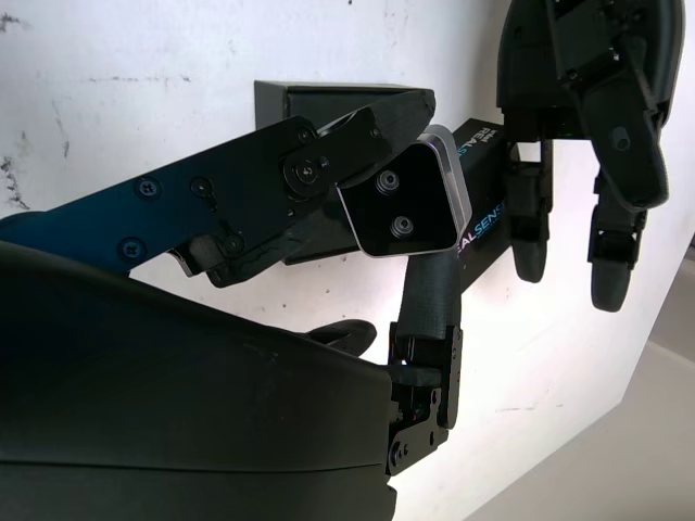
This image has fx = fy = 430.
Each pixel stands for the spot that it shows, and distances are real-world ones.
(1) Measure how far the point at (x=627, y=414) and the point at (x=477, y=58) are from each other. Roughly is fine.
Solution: Approximately 81 cm
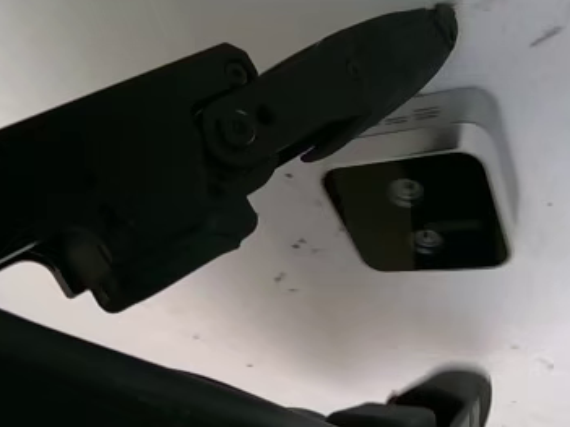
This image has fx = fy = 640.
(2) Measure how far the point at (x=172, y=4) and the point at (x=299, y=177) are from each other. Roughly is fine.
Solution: Approximately 6 cm
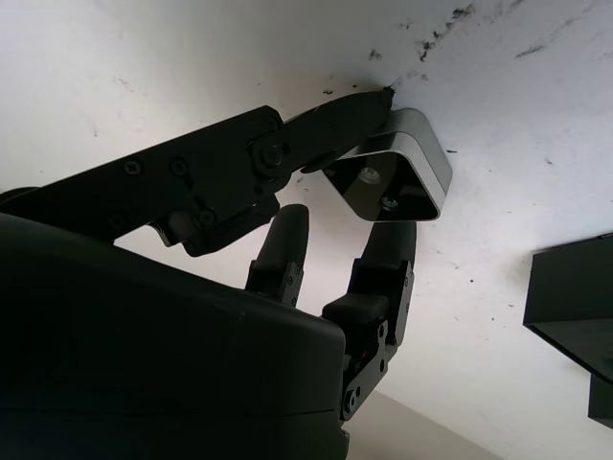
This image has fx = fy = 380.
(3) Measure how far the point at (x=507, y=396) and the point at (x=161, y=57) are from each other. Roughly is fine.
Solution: Approximately 42 cm
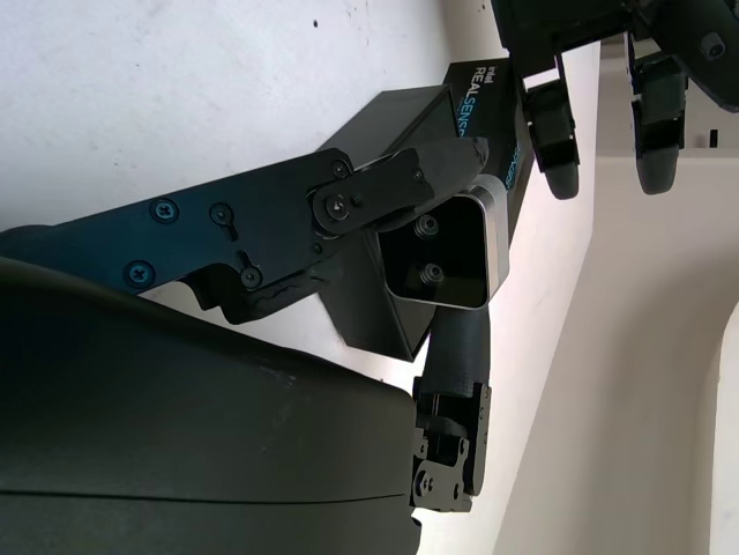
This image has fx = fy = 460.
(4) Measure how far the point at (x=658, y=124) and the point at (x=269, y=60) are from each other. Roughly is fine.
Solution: Approximately 21 cm
